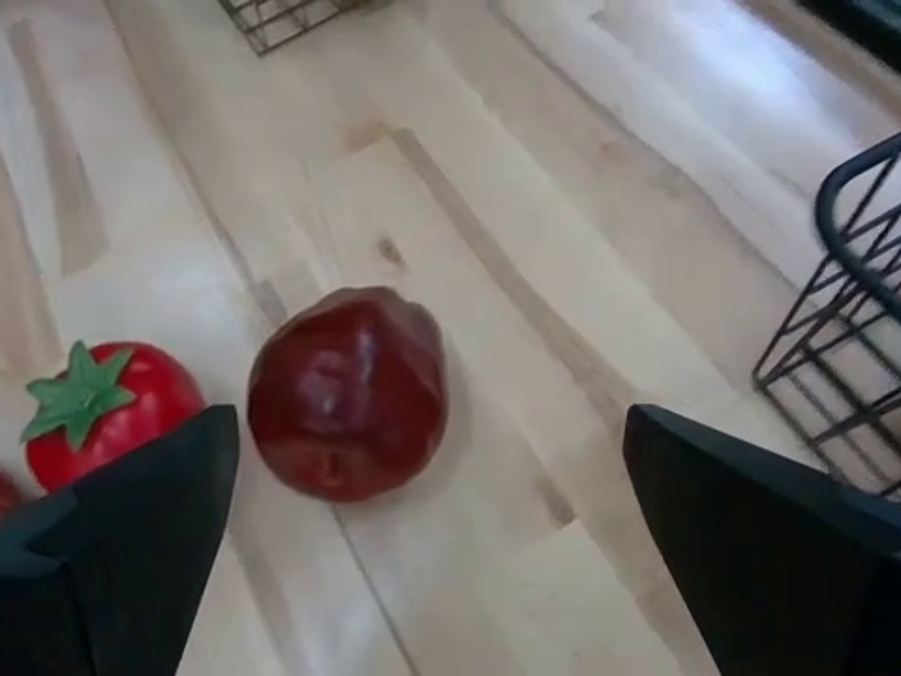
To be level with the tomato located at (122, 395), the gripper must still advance 107 mm.
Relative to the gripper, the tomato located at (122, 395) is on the left.
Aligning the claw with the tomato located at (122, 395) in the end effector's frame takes 109 mm left and 44 mm down.
